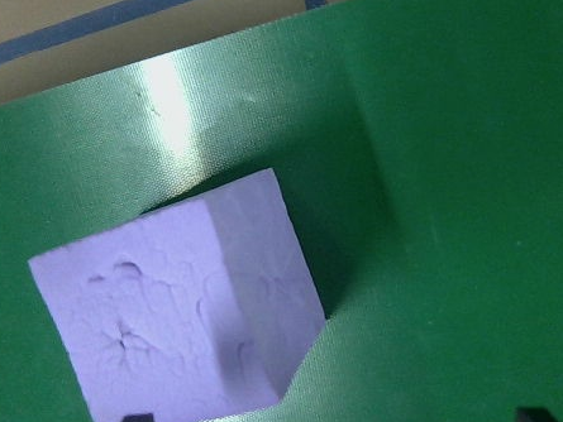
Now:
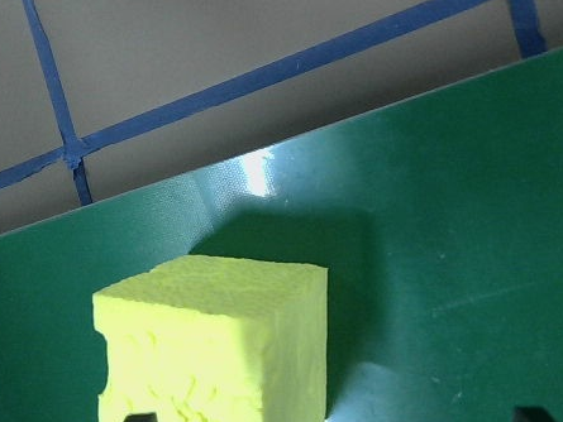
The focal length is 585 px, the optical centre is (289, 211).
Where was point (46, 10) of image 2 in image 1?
out of view
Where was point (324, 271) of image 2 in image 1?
moved
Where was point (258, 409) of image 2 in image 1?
moved
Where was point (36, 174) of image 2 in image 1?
out of view
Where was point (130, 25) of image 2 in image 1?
out of view
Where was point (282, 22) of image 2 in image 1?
out of view
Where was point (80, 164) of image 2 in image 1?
out of view
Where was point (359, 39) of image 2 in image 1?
out of view
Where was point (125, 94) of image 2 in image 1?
out of view
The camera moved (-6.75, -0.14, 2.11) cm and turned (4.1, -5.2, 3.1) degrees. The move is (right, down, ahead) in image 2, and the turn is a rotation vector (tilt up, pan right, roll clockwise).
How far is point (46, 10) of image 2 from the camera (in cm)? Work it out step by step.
Same point in image 1: out of view, so can't triangulate
Depth by eye ≈ 33.0 cm
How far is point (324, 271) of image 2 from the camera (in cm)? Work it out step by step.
Same point in image 1: it moved, so can't triangulate
Depth by eye ≈ 21.6 cm
